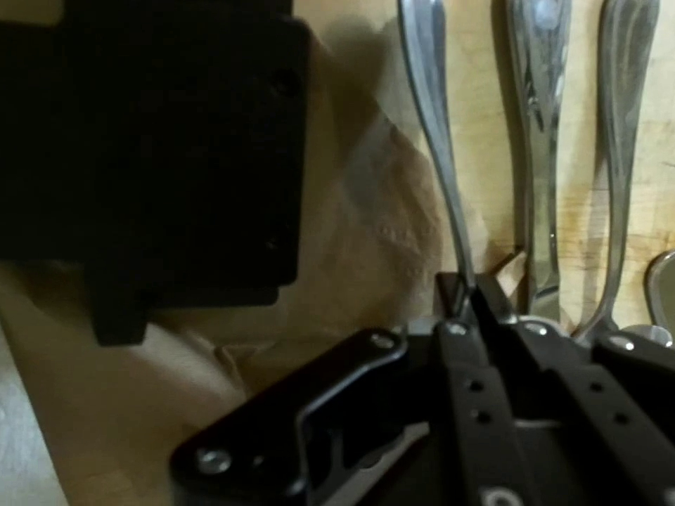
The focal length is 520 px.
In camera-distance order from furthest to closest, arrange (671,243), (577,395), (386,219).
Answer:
(671,243) > (386,219) > (577,395)

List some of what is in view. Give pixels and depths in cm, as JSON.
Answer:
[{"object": "metal utensil", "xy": [428, 62], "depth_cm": 14.2}]

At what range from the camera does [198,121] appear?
10.9cm

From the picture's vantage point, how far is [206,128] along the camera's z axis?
11.0cm

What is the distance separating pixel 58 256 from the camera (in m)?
0.113

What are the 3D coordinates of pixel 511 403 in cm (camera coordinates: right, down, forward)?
(4.3, 3.8, 12.6)

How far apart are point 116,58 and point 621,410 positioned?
0.113 meters

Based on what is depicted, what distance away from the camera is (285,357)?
18.1cm

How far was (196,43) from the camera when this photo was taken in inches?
4.07

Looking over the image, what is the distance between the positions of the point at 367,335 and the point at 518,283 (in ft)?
0.341

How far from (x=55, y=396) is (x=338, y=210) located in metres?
0.101

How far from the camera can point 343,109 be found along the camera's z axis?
157 mm

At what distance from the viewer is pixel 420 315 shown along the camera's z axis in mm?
184

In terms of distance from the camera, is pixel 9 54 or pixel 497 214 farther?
pixel 497 214

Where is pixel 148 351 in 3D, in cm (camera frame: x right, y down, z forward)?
(-5.6, 2.9, 15.8)

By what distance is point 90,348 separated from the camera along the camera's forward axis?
0.153 metres

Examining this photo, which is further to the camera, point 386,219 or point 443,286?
point 386,219

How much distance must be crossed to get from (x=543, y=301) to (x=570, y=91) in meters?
0.081
